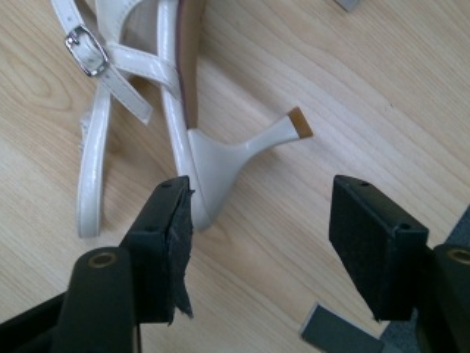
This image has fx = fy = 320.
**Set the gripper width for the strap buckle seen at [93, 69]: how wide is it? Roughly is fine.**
0.01 metres

